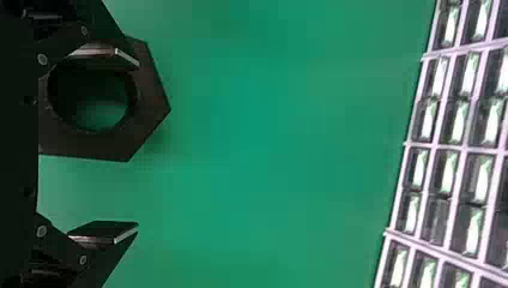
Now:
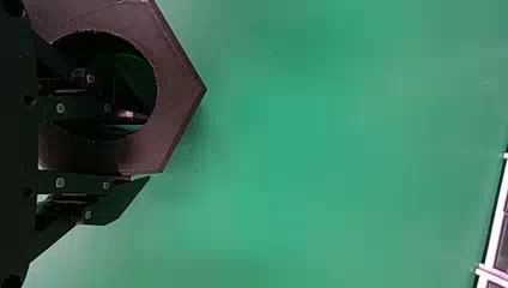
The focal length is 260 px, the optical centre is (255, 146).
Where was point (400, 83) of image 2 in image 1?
[320, 85]
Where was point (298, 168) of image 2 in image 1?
[240, 156]
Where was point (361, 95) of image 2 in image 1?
[289, 95]
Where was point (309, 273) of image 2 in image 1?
[251, 241]
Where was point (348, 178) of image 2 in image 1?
[280, 163]
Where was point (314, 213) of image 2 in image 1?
[253, 192]
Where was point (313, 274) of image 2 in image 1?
[254, 242]
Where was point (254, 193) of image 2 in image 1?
[203, 179]
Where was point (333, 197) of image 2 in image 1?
[269, 179]
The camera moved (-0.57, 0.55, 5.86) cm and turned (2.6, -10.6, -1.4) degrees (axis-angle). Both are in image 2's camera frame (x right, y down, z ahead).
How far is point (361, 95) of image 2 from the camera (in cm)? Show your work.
In image 1: (289, 95)
Lens distortion: small
Corrected for the turn = (289, 95) rotated by (-2.6, 10.6, 1.4) degrees = (340, 107)
Disparity in x = 340 - 361 = -21 px
Pixels from centre = 340 - 255 = 85 px
Depth = (focal length * move right - pixels from centre * move ahead) / disparity = (260 * (-0.57) - 85 * 5.86) / (-21) = (-148.2 - 498.1) / (-21) = -646.3 / (-21) = 30.8 cm
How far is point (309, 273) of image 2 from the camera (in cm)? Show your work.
In image 1: (251, 241)
Lens distortion: small
Corrected for the turn = (251, 241) rotated by (-2.6, 10.6, 1.4) degrees = (297, 257)
Disparity in y = 257 - 273 = -16 px
Pixels from centre = 257 - 146 = 111 px
Depth = (focal length * move down - pixels from centre * move ahead) / disparity = (260 * 0.55 - 111 * 5.86) / (-16) = (143 - 650.46) / (-16) = -507.46 / (-16) = 31.7 cm
